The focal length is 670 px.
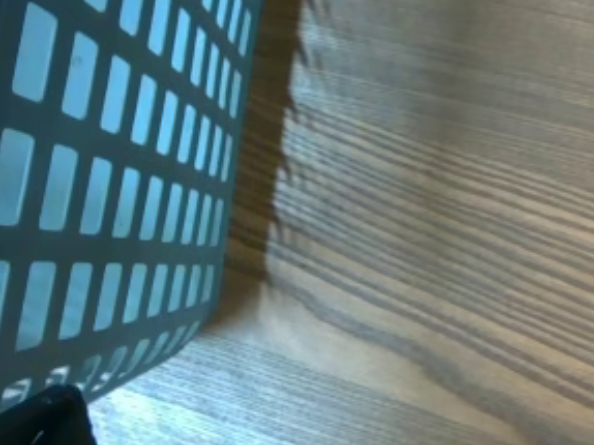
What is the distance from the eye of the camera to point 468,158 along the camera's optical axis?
39.8cm

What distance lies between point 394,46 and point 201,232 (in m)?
0.167

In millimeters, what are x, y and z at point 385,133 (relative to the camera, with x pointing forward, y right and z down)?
(414, 56, -55)

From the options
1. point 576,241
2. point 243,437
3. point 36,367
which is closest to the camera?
point 36,367

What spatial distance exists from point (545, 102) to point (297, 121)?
156mm

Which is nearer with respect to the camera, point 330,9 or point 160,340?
point 160,340

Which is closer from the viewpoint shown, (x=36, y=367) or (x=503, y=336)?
(x=36, y=367)

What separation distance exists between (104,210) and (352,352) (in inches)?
7.87

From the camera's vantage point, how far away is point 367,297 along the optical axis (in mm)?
408

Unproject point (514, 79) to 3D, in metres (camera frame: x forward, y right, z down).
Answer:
(0.394, 0.133, -0.088)

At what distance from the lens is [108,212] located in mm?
259

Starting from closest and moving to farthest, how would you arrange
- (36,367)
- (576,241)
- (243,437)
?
1. (36,367)
2. (576,241)
3. (243,437)

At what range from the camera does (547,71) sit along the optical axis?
0.389 meters

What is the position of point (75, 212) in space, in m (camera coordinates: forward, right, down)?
(0.237, -0.071, -0.004)

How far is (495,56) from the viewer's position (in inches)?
15.70

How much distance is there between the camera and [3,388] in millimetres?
214

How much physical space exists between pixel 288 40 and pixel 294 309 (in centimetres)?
17.2

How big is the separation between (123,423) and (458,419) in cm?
20.7

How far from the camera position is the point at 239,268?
0.434 meters

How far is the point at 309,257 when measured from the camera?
42.1cm

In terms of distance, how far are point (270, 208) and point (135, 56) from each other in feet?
0.609

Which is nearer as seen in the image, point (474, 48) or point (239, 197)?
point (474, 48)

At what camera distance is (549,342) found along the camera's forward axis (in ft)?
1.229
